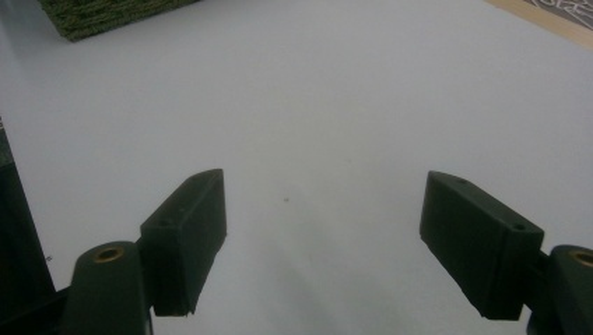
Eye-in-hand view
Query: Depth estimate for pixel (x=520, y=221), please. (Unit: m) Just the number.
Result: 0.069
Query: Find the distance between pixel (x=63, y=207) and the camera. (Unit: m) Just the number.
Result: 0.200
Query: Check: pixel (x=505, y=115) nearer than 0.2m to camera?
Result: nope
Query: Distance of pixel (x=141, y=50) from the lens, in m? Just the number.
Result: 0.296
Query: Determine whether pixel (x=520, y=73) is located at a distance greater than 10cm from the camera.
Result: yep
